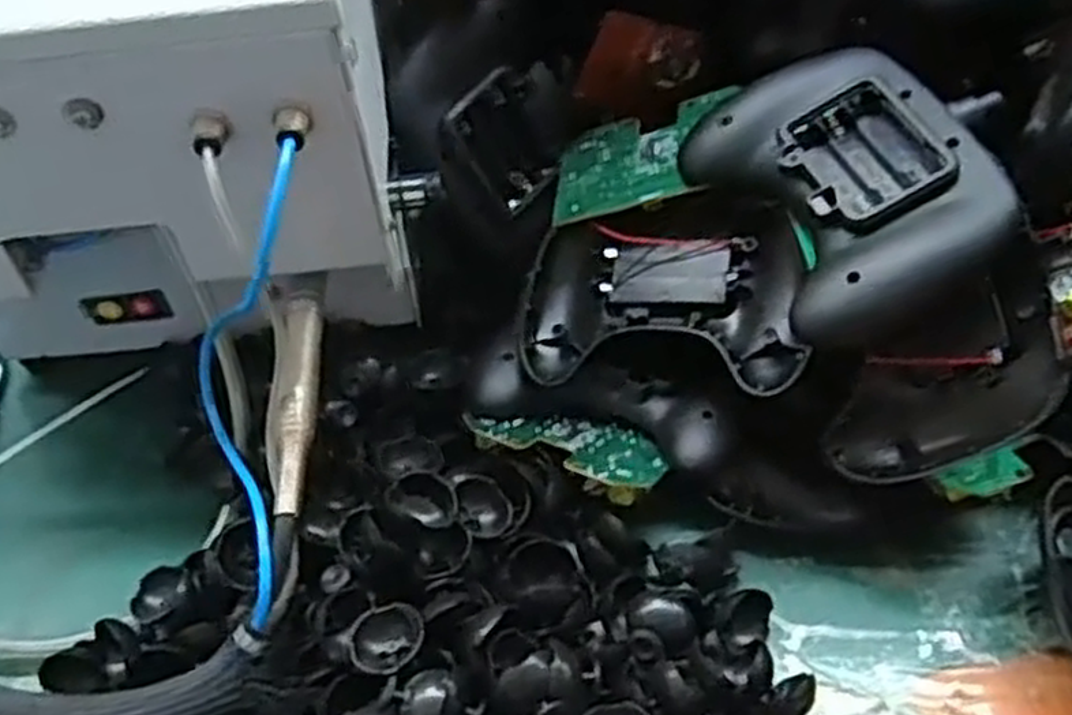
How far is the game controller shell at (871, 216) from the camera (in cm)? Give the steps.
Endpoints: (761, 79), (923, 309)
Physical span ≈ 10.4 cm
Span in pixels = √((923 - 761)² + (309 - 79)²) = 281 px
Focal length ≈ 1040 px
Distance from the camera = focal length × physical span / span in pixels = 1040 × 10.4 / 281 = 38.5 cm
